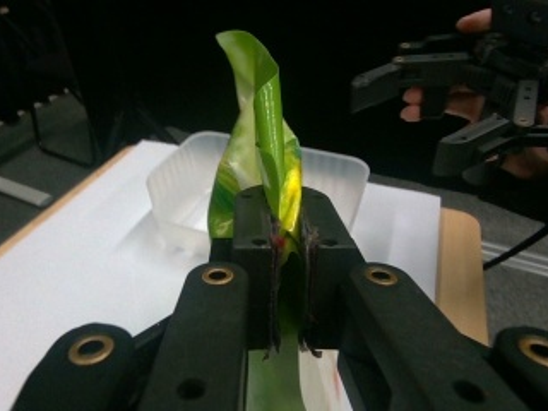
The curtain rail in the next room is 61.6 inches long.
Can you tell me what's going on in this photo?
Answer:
A black gripper holds a shiny green wrapper over a white-topped table with a clear plastic container on it, while a hand with another black gripper appears at the upper right.
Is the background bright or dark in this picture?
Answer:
The background is mostly dark, while the tabletop is lit much more brightly.
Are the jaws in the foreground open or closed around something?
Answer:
Closed around a green wrapper
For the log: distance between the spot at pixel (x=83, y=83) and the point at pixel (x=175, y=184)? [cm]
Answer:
120.0 cm.
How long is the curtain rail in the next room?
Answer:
The curtain rail in the next room is 61.6 inches long.
